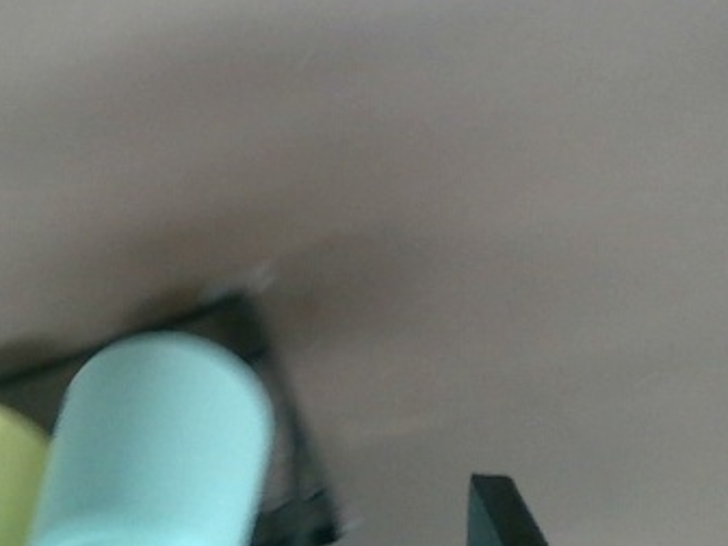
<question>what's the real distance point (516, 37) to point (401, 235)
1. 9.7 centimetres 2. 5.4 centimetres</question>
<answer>1</answer>
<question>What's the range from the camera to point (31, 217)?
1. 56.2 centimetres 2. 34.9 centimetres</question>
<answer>2</answer>
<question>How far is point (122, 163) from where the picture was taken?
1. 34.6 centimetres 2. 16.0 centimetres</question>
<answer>1</answer>
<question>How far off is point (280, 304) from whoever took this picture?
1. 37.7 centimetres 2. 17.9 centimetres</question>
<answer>1</answer>
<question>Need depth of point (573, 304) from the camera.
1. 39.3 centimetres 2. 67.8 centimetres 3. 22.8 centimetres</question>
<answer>1</answer>
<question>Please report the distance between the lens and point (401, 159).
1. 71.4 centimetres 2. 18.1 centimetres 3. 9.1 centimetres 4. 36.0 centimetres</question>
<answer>4</answer>
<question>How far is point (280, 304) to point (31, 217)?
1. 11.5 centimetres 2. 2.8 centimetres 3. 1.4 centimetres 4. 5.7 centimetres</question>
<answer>1</answer>
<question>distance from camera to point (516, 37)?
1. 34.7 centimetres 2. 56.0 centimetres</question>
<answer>1</answer>
